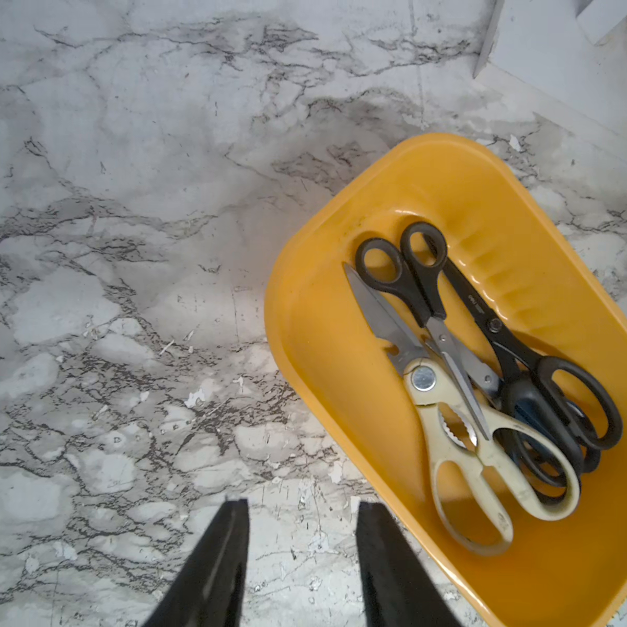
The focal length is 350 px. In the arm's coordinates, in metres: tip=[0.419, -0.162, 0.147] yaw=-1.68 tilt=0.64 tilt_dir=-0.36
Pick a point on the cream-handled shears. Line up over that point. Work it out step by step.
Cream-handled shears: at (484, 450)
Going straight down, the gripper lands at: (264, 437)
Error right in the image ≈ 0.130 m
Error up in the image ≈ -0.006 m
Image right, in the arm's axes = (cos(yaw), sin(yaw)) = (cos(-1.68), sin(-1.68)) = (-0.109, -0.994)
Image up, in the arm's axes = (-sin(yaw), cos(yaw)) = (0.994, -0.109)
Move = error right × image right + error up × image up = 0.130 × (-0.109, -0.994) + (-0.006) × (0.994, -0.109) = (-0.020, -0.129) m
Target = tip + move = (0.419, -0.162) + (-0.020, -0.129) = (0.399, -0.291) m
Length of the move = √((-0.020)² + (-0.129)²) = 0.131 m
Lined up already (within 0.02 m)? 0.131 ≥ 0.02, so no
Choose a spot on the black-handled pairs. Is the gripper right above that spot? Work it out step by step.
Black-handled pairs: at (556, 402)
Going straight down, the gripper lands at: (264, 437)
Error right in the image ≈ 0.173 m
Error up in the image ≈ 0.021 m
Image right, in the arm's axes = (cos(yaw), sin(yaw)) = (cos(-1.68), sin(-1.68)) = (-0.109, -0.994)
Image up, in the arm's axes = (-sin(yaw), cos(yaw)) = (0.994, -0.109)
Move = error right × image right + error up × image up = 0.173 × (-0.109, -0.994) + 0.021 × (0.994, -0.109) = (0.002, -0.174) m
Target = tip + move = (0.419, -0.162) + (0.002, -0.174) = (0.421, -0.336) m
Length of the move = √(0.002² + (-0.174)²) = 0.174 m
Lined up (within 0.02 m)? 0.174 ≥ 0.02, so no
